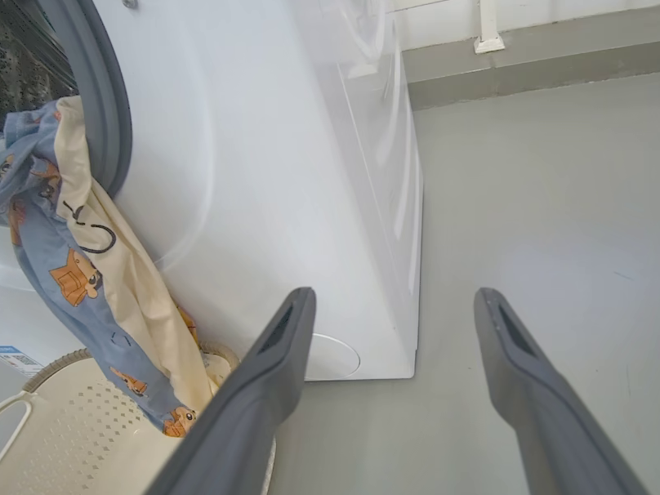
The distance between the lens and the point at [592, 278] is 48.3 cm.
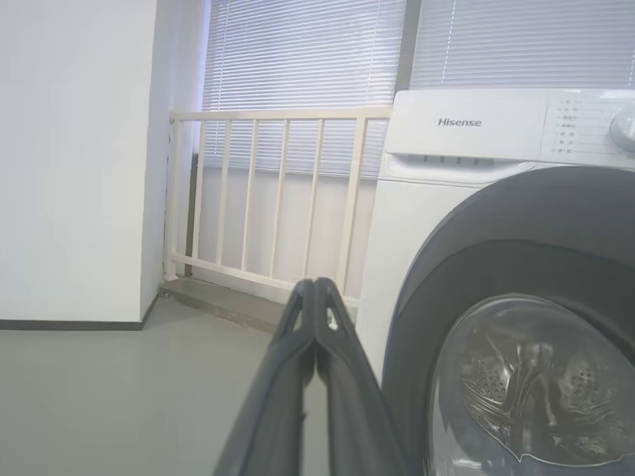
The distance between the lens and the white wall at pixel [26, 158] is 114.0 cm.
